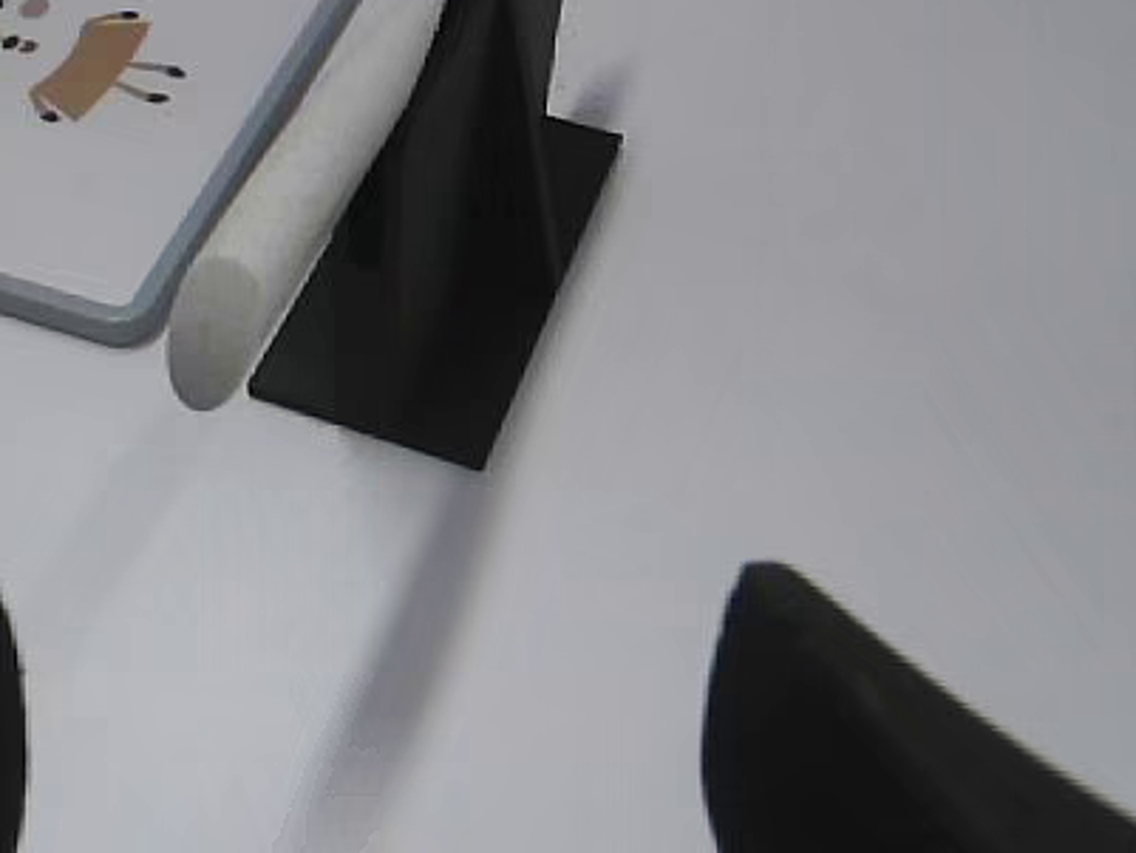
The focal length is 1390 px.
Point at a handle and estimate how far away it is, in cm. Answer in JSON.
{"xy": [256, 259], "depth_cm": 25.9}
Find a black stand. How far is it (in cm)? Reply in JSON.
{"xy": [409, 338], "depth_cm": 39.8}
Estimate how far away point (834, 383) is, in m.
0.44
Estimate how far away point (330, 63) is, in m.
0.53
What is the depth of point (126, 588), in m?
0.39
